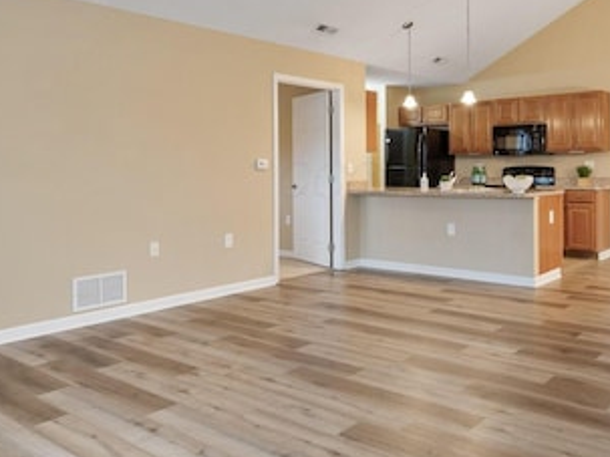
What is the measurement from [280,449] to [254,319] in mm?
2275

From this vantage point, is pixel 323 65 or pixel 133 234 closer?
pixel 133 234

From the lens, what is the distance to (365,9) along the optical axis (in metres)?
5.84

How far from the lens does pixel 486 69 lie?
8281 millimetres

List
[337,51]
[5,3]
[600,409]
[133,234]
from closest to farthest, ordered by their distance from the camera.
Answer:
[600,409] < [5,3] < [133,234] < [337,51]

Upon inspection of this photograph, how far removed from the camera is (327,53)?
6.60 metres

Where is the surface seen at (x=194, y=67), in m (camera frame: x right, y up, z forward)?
(-0.94, 1.43, 5.45)

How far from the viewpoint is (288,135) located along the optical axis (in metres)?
8.02

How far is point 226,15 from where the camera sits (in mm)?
5359

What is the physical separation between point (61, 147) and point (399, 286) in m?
3.15

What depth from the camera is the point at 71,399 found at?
3413 millimetres

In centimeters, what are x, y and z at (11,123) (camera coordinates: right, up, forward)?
(-197, 74, 449)

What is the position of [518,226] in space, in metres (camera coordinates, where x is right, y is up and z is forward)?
(2.11, 0.02, 5.72)

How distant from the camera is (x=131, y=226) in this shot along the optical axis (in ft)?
17.1

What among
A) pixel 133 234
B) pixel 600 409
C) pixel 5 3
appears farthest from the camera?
pixel 133 234

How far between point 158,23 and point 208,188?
147 centimetres

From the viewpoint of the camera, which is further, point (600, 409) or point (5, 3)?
point (5, 3)

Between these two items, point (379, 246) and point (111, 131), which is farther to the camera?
point (379, 246)

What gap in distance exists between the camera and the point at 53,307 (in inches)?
190

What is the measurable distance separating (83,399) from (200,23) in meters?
3.34

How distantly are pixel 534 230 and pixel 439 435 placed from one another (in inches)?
135

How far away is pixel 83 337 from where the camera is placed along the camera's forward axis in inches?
183

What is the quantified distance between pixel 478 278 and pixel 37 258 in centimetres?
390
